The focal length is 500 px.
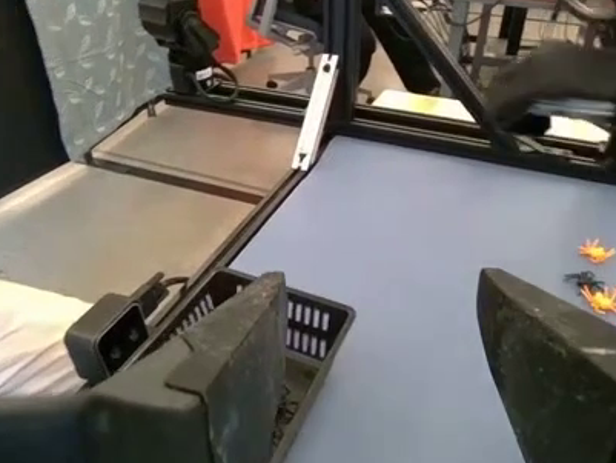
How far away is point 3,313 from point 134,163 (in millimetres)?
1593

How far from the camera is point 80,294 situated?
5.211 feet

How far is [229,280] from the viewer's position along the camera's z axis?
0.36 metres

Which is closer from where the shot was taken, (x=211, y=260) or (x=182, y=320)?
(x=182, y=320)

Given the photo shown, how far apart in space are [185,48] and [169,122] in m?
1.99

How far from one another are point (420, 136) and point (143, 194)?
1.63 metres

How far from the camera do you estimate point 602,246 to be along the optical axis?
1.534ft

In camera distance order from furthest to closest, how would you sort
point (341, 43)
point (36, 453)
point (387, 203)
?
point (341, 43)
point (387, 203)
point (36, 453)

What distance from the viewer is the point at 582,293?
0.42m

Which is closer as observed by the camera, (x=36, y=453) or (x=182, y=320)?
(x=36, y=453)

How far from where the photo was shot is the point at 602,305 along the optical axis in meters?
0.40

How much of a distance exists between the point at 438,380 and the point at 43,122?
212.3 centimetres

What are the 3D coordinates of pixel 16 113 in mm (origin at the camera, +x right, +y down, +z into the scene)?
(-1114, -454, 1939)

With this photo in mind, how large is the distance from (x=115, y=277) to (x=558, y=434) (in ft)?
5.59

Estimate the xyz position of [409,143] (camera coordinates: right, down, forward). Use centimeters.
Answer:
(13.1, -11.3, 63.3)

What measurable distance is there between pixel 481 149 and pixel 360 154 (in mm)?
150

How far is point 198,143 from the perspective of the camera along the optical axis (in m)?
2.39

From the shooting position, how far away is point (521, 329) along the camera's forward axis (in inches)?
3.29

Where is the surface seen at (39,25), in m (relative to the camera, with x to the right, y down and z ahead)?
(-0.997, -0.767, 1.865)

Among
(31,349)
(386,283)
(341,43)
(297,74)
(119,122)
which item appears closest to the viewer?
(386,283)

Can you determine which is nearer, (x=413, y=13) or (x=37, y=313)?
(x=413, y=13)

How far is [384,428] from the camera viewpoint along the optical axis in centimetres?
32.6

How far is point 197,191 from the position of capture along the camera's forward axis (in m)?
2.05
